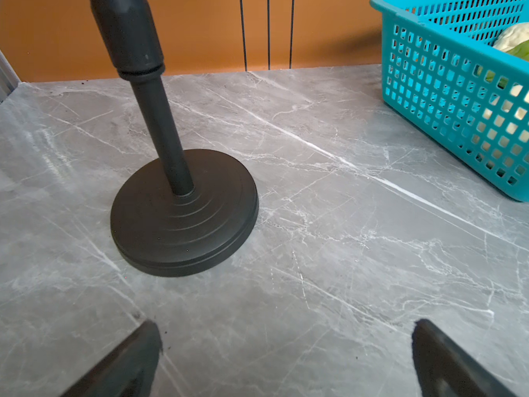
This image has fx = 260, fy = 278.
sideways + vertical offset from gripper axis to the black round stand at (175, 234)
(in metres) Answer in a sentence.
In the end effector's frame, pointing the fingers straight at the black round stand at (175, 234) calls for a shift of 0.081 metres left and 0.025 metres down.

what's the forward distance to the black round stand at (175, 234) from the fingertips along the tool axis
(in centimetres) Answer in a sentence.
Along where the gripper points, the separation between its tips and the black round stand at (175, 234) is 9.0 centimetres.

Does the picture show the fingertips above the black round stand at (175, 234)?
No.

